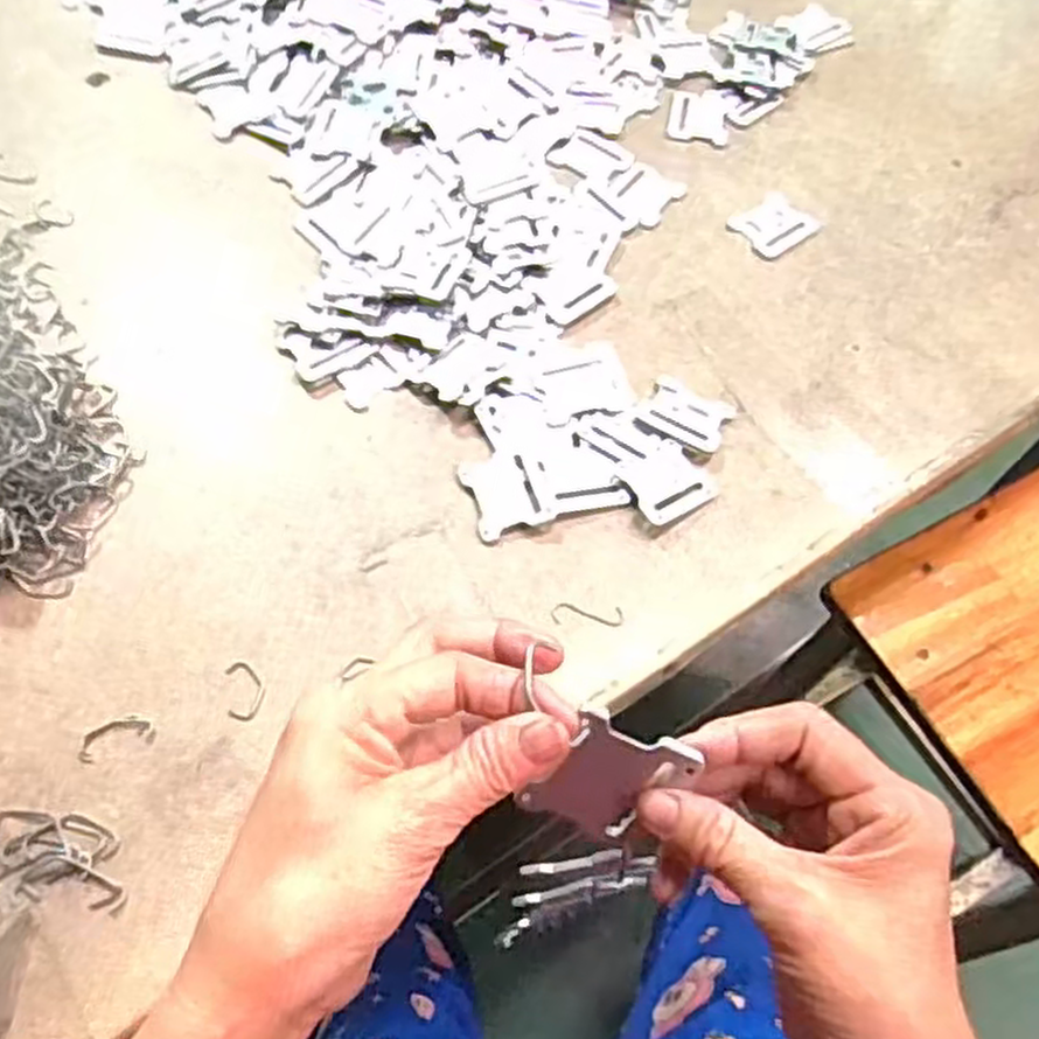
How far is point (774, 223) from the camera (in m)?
0.64
